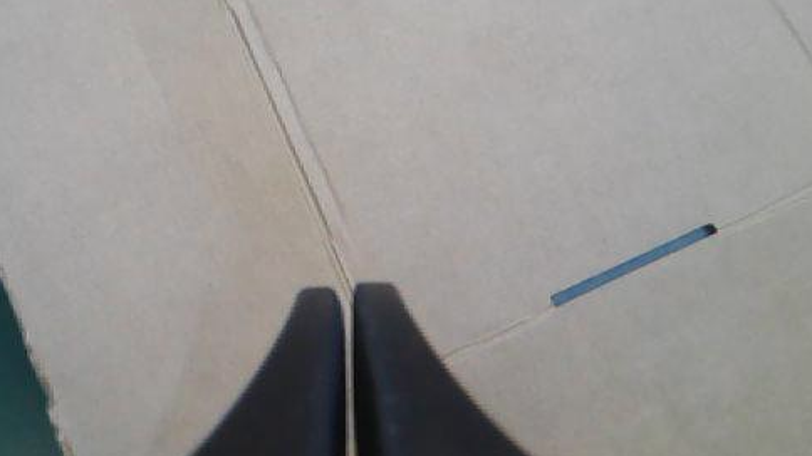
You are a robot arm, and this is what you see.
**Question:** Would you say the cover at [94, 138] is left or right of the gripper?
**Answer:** left

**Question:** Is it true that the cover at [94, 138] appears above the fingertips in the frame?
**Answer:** yes

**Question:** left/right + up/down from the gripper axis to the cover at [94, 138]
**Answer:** 8.5 cm left, 3.4 cm down

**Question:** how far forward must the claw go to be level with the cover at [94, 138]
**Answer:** 17.0 cm

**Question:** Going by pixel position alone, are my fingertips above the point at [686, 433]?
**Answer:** yes

